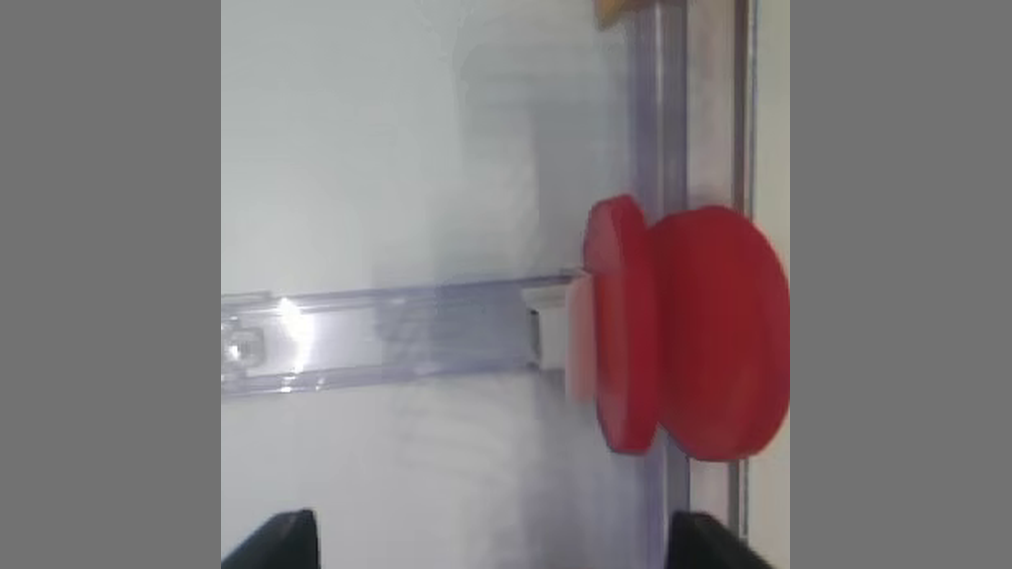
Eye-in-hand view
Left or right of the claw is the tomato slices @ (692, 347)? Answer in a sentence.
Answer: I'd say right.
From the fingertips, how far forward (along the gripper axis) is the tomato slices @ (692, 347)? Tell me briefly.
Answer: Close to 11.4 centimeters.
